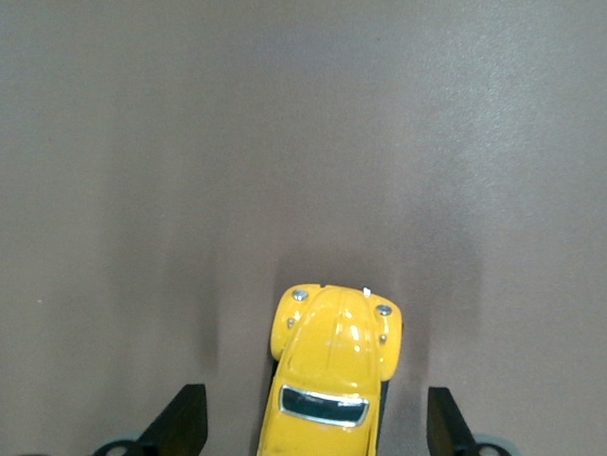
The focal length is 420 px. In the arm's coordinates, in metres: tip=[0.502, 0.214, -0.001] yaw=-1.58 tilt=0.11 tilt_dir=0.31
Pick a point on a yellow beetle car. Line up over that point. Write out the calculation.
Yellow beetle car: pixel (325, 408)
Going straight down, the gripper lands at: (320, 399)
Offset right in the image ≈ 0.005 m
Offset up in the image ≈ 0.009 m, after correcting for the viewing angle (in raw pixels, the point is below the landing spot)
Image right, in the arm's axes = (cos(yaw), sin(yaw)) = (cos(-1.58), sin(-1.58)) = (-0.009, -1.000)
Image up, in the arm's axes = (-sin(yaw), cos(yaw)) = (1.000, -0.009)
Move = offset right × image right + offset up × image up = 0.005 × (-0.009, -1.000) + 0.009 × (1.000, -0.009) = (0.009, -0.005) m
New position = tip + move = (0.502, 0.214) + (0.009, -0.005) = (0.511, 0.209) m
Distance to move = √(0.009² + (-0.005)²) = 0.010 m
Lined up before the move (within 0.02 m)? 0.010 < 0.02, so yes
